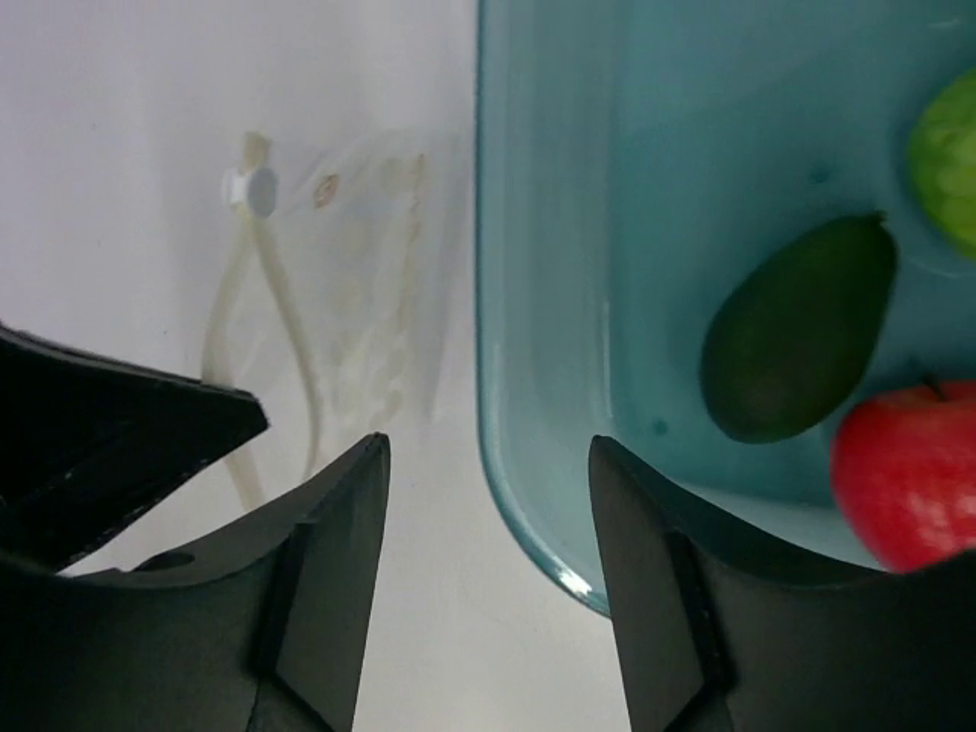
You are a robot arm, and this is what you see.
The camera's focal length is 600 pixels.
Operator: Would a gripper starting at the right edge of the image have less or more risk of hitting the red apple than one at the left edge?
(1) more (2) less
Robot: (1) more
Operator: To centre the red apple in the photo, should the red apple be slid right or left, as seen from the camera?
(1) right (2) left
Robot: (2) left
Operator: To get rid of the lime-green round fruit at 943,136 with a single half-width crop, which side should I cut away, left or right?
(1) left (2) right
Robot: (2) right
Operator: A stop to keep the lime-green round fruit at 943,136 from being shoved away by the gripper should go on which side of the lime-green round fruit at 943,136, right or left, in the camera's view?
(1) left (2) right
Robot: (2) right
